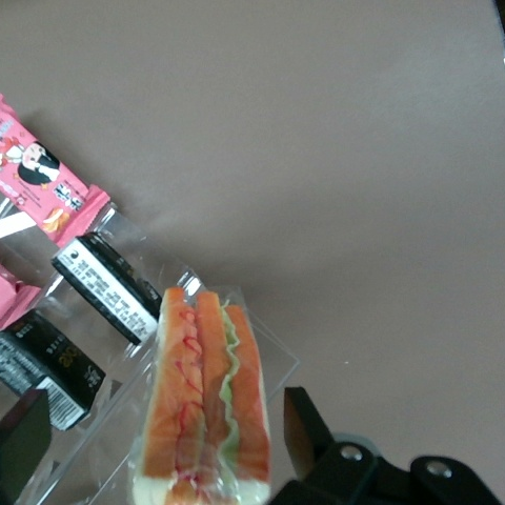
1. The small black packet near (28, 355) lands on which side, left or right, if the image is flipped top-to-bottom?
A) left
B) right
A)
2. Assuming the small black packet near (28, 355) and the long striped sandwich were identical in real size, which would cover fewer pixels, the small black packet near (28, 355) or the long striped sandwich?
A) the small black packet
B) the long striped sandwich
A)
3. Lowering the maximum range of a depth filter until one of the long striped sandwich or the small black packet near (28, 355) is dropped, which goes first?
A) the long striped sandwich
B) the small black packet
B)
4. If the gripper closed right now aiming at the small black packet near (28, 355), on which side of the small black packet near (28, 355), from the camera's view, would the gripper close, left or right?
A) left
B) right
B)
